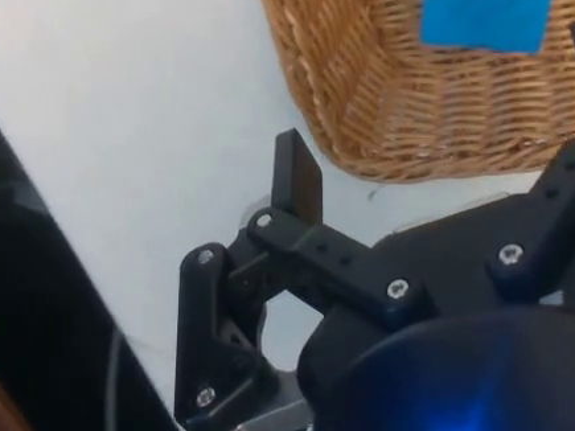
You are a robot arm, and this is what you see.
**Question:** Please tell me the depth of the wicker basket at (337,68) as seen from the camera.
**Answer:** approximately 37.6 centimeters

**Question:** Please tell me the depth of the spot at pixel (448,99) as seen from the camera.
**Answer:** approximately 39.5 centimeters

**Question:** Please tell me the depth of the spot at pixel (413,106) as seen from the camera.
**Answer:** approximately 39.9 centimeters

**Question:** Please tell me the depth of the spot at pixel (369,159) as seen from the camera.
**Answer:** approximately 38.8 centimeters

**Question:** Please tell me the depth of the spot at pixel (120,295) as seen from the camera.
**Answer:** approximately 58.7 centimeters

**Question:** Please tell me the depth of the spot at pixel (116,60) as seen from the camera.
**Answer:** approximately 45.6 centimeters

